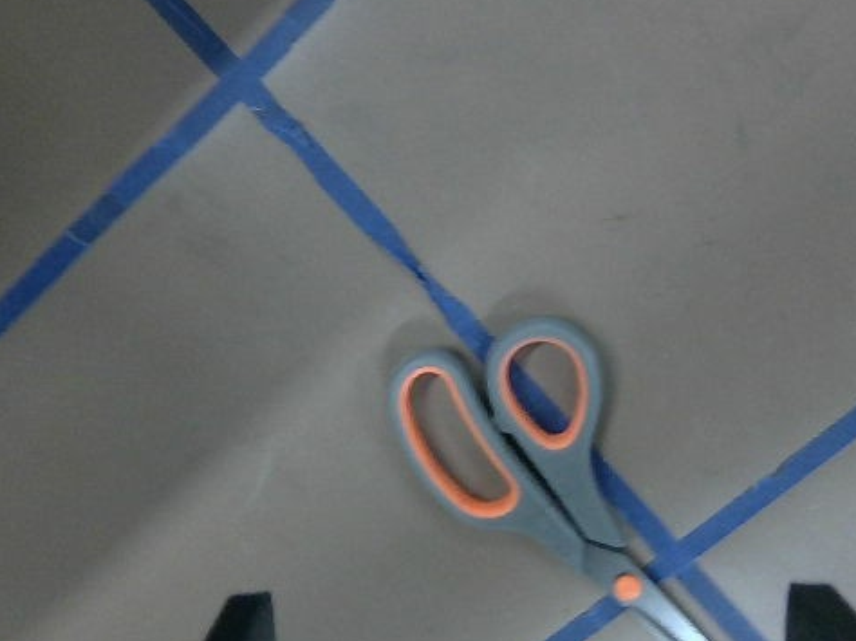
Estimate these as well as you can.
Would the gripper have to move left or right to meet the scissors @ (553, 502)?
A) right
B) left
A

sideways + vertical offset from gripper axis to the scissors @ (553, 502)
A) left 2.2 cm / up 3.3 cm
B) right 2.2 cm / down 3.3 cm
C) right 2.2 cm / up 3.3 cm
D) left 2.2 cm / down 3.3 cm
B

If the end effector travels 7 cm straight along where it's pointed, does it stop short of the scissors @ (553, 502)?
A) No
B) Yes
B

